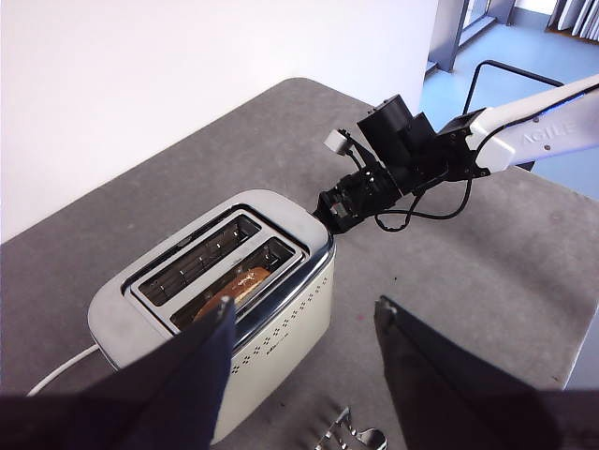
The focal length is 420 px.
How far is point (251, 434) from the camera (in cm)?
50.6
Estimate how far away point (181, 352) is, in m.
0.094
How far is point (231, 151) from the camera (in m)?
0.882
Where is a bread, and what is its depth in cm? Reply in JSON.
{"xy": [246, 281], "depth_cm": 44.5}
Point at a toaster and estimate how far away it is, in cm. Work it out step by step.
Location: (258, 229)
Opposite edges: (164, 241), (292, 369)
Apparent size = √((292 − 164)² + (369 − 241)²) = 181 px
Actual size ≈ 21.8 cm
Distance = focal length × actual size / apparent size = 420 × 21.8 / 181 = 50.6 cm
